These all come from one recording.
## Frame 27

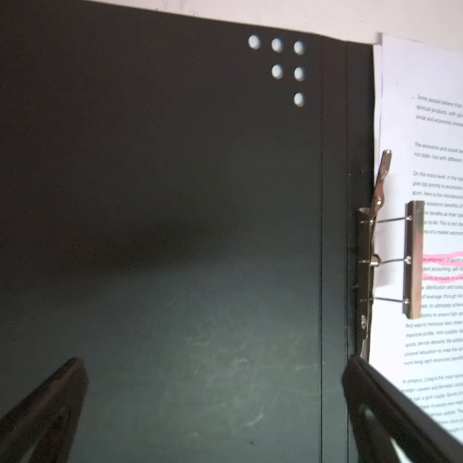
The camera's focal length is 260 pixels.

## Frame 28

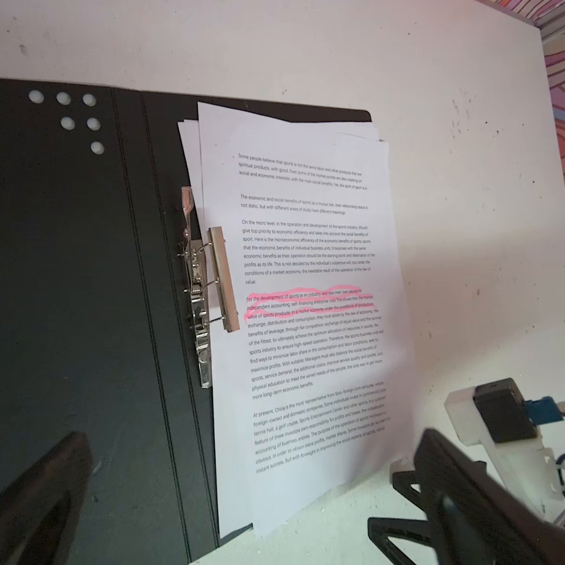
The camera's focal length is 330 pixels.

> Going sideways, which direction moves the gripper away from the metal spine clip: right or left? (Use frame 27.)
left
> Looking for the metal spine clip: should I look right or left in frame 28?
left
